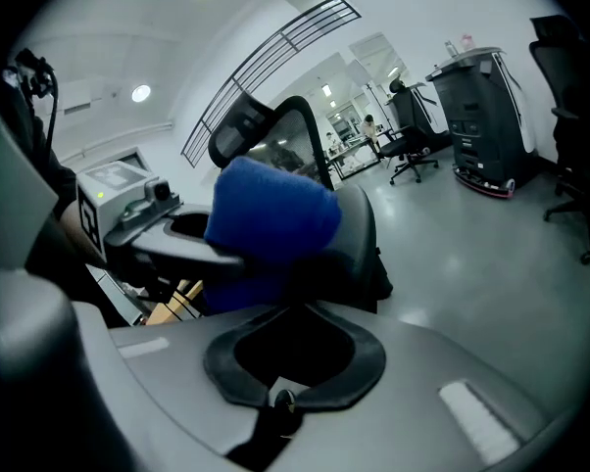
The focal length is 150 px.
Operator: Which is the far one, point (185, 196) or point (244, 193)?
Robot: point (185, 196)
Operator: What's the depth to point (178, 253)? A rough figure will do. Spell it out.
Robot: nine centimetres
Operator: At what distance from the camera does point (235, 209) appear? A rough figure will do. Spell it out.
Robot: eight centimetres
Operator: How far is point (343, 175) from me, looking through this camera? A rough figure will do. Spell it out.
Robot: three hundred sixteen centimetres
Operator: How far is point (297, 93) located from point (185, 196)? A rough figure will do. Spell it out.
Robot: four hundred twenty-five centimetres
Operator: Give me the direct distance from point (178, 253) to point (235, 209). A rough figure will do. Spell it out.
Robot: six centimetres
